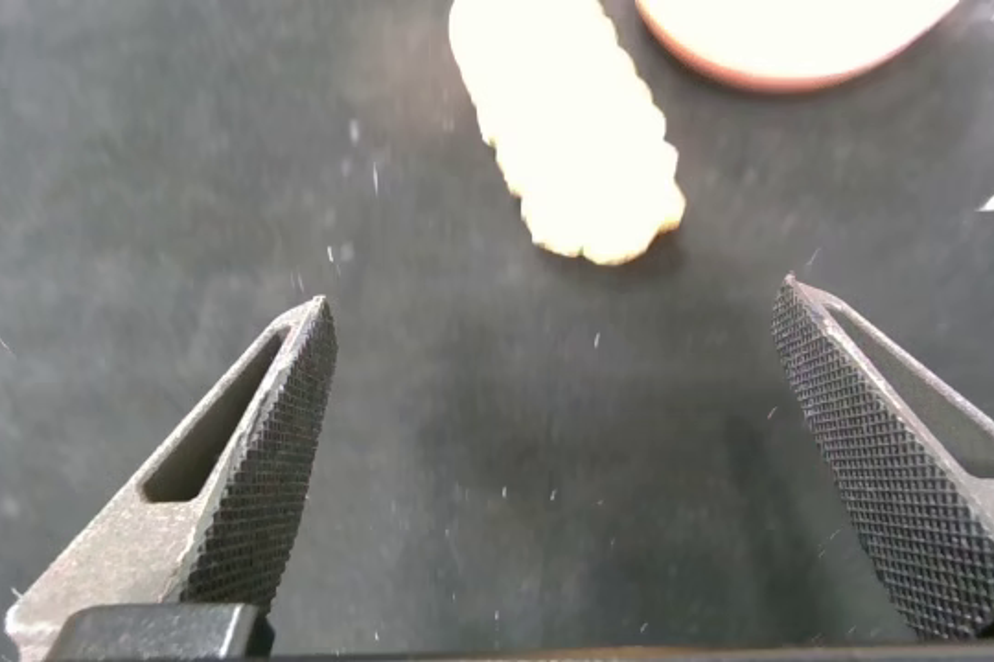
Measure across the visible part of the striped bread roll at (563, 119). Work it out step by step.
True size ~ 6.4 cm
Edge pixels: (495, 153), (642, 81)
Size in the image = sqrt((642 - 495)**2 + (153 - 81)**2) = 164 px
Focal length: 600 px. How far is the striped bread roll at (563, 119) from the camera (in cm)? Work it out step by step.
Distance = focal length * true size / size in the image = 600 * 6.4 / 164 = 23.4 cm
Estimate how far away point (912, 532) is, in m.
0.08
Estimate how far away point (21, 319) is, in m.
0.23
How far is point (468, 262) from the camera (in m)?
0.23
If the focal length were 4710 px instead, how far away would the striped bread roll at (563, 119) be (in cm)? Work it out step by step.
Distance = focal length * true size / size in the image = 4710 * 6.4 / 164 = 183.8 cm
